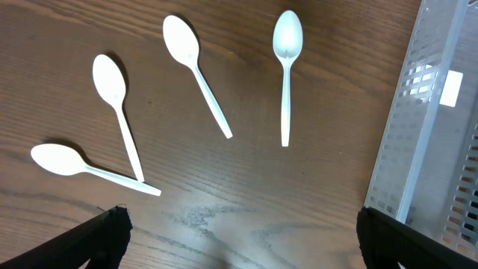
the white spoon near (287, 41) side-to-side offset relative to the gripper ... Right: 2.3 inches
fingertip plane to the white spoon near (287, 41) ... 10.0 inches
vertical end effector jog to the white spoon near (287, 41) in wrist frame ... Up: 1.7 inches
